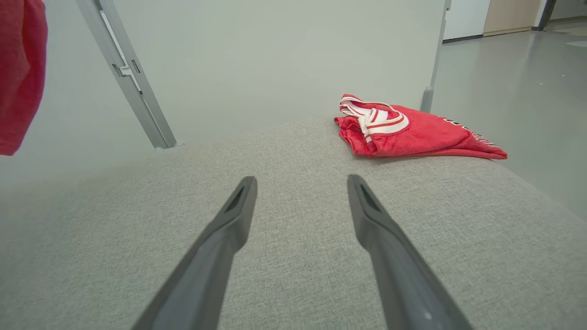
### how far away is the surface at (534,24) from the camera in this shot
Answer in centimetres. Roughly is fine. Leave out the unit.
308

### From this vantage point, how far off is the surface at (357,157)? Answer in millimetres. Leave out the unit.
314

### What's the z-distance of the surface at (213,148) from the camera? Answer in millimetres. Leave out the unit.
394

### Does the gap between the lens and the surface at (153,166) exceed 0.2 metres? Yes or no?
Yes.

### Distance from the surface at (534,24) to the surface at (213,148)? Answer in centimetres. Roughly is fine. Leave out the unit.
500

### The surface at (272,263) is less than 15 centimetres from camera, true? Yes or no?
No.

